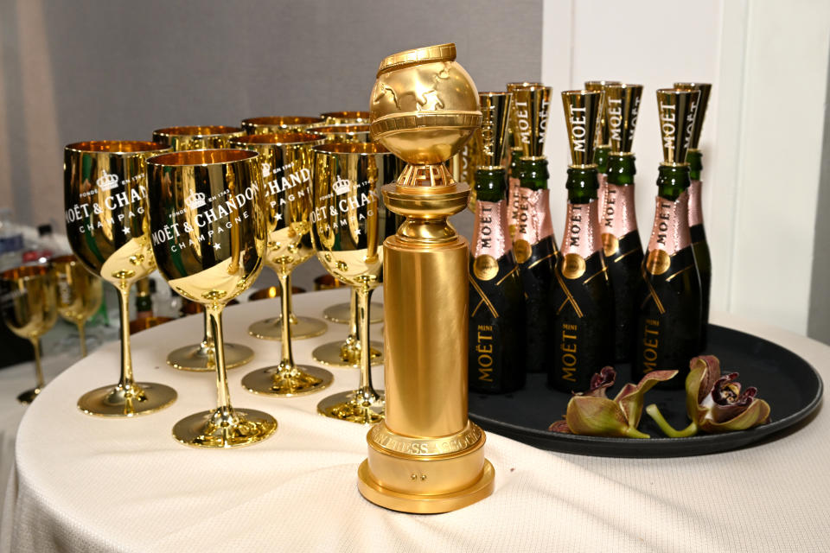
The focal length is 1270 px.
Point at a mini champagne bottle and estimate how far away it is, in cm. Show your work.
Location: (581, 262)
Opposite edges: (578, 389), (584, 91)
Size in pixels = √((584 - 578)² + (389 - 91)²) = 298 px
Real size ≈ 23.9 cm
Distance = focal length · real size / size in pixels = 1270 · 23.9 / 298 = 101.9 cm
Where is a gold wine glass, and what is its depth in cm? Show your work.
Location: (209, 263)
Opposite edges: (201, 149), (225, 448)
Size in pixels = √((225 - 201)² + (448 - 149)²) = 300 px
Real size ≈ 21.3 cm
Distance = focal length · real size / size in pixels = 1270 · 21.3 / 300 = 90.2 cm
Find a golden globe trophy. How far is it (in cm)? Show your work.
Location: (424, 293)
Opposite edges: (424, 47), (427, 511)
Size in pixels = √((427 - 424)² + (511 - 47)²) = 464 px
Real size ≈ 30.2 cm
Distance = focal length · real size / size in pixels = 1270 · 30.2 / 464 = 82.7 cm
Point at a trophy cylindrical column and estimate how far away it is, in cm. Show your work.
Location: (419, 326)
Opposite edges: (423, 246), (426, 435)
Size in pixels = √((426 - 423)² + (435 - 246)²) = 189 px
Real size ≈ 12.3 cm
Distance = focal length · real size / size in pixels = 1270 · 12.3 / 189 = 82.7 cm
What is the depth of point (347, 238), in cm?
95.1
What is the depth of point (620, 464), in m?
0.911
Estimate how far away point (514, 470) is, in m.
0.894
